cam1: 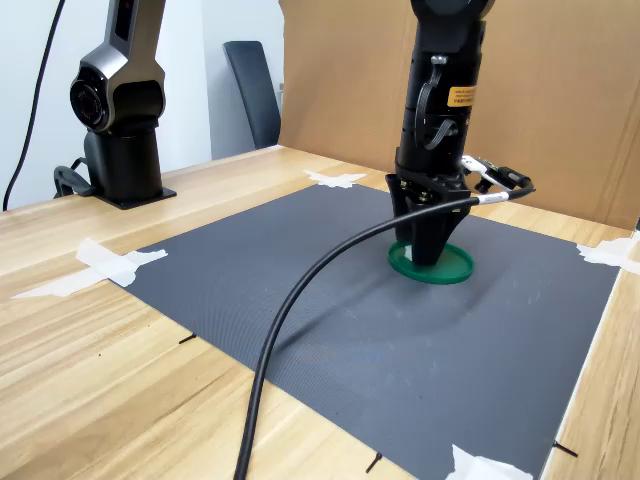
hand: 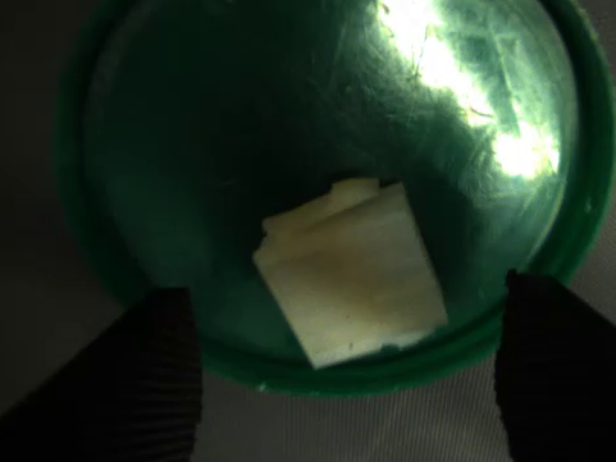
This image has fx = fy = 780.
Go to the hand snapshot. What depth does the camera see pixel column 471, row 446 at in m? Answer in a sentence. The range from the camera to pixel column 471, row 446 is 0.171 metres.
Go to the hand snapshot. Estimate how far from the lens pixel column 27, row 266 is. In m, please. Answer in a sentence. From where the picture was taken, pixel column 27, row 266 is about 0.155 metres away.
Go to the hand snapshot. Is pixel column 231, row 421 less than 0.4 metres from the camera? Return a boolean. true
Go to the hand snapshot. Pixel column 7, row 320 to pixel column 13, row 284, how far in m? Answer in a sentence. Measured point to point, pixel column 7, row 320 and pixel column 13, row 284 are 0.009 metres apart.
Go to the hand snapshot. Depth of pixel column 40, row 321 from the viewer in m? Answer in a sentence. In camera coordinates, pixel column 40, row 321 has a depth of 0.161 metres.
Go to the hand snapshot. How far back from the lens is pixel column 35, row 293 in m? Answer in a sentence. The estimated depth of pixel column 35, row 293 from the camera is 0.158 metres.
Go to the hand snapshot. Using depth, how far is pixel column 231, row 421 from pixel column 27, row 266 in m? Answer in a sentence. Pixel column 231, row 421 and pixel column 27, row 266 sit about 0.053 metres from each other.
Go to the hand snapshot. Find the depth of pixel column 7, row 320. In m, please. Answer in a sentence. Measured from the camera, pixel column 7, row 320 is 0.161 metres away.
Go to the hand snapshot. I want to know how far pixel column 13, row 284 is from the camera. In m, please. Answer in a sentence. The camera's distance to pixel column 13, row 284 comes out to 0.156 metres.
